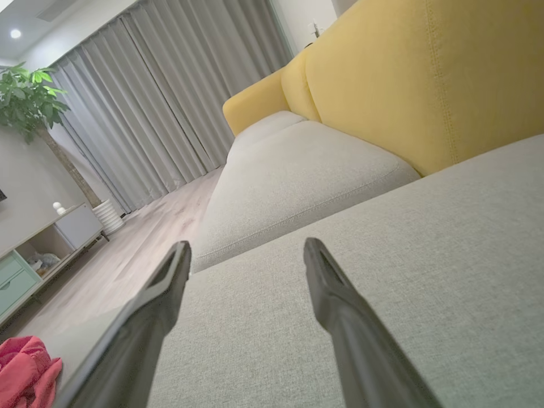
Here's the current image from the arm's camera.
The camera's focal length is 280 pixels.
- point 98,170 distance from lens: 362.4 centimeters
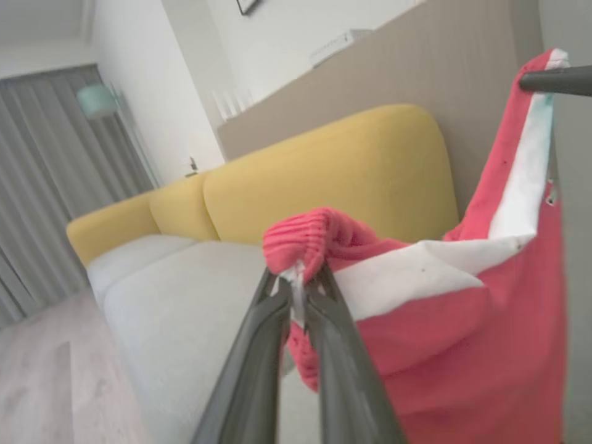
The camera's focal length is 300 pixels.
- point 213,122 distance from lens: 180.5 centimeters
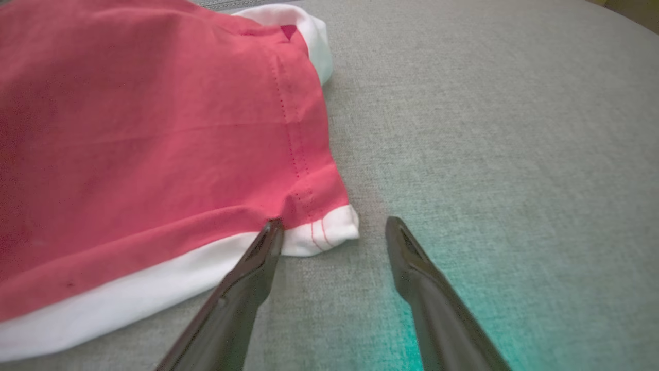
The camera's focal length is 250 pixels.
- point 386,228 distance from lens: 10.5 centimeters
